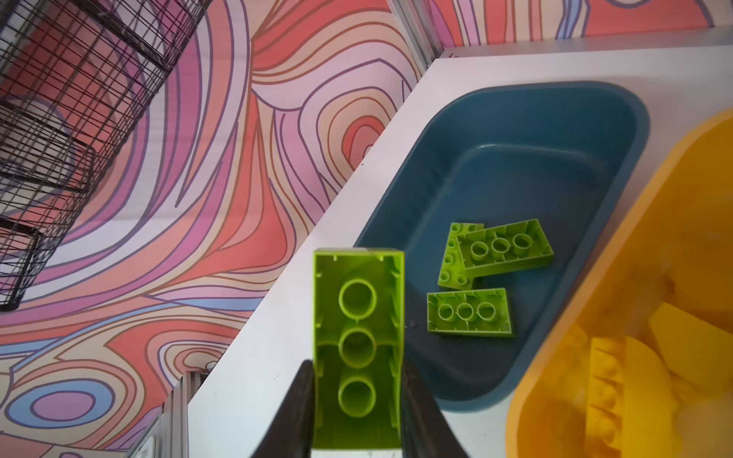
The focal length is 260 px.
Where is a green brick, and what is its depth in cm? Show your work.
Pixel: (360, 277)
Edges: (314, 348), (403, 349)
Size in the image = √((403 − 314)² + (349 − 348)²) = 89 px
True size ≈ 3.1 cm
Depth = focal length × true size / size in the image = 260 × 3.1 / 89 = 9.1 cm
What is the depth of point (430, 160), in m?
0.283
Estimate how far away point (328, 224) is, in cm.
41.8
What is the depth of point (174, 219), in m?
0.389
